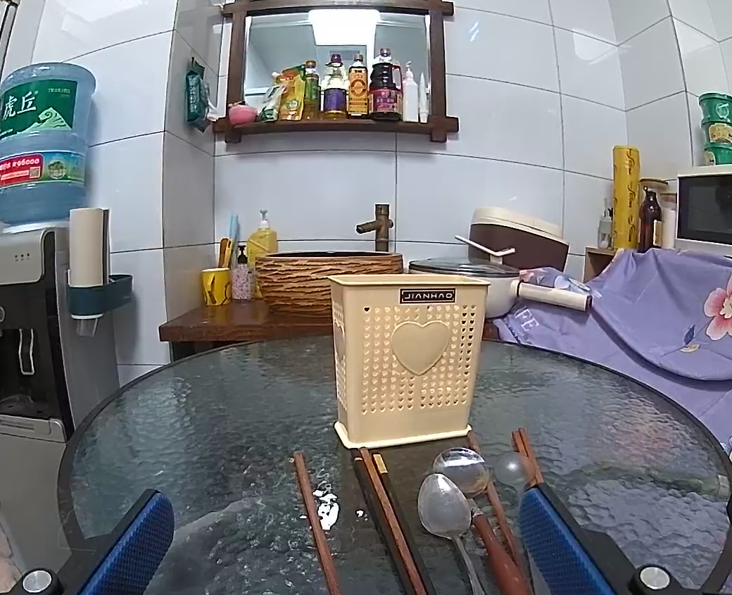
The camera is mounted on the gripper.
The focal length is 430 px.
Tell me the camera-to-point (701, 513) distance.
It's 0.253 m away.
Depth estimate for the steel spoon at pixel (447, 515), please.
Around 0.266 m.
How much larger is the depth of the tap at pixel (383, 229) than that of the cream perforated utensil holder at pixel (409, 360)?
My estimate is 0.931 m.
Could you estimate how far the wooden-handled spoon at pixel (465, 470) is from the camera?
It's about 0.316 m away.
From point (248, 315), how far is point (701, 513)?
roughly 1.028 m
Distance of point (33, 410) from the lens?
That's 0.754 m.
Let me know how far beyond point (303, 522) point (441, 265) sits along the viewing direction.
Around 0.747 m deeper.
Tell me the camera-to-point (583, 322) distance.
I'd estimate 0.912 m.
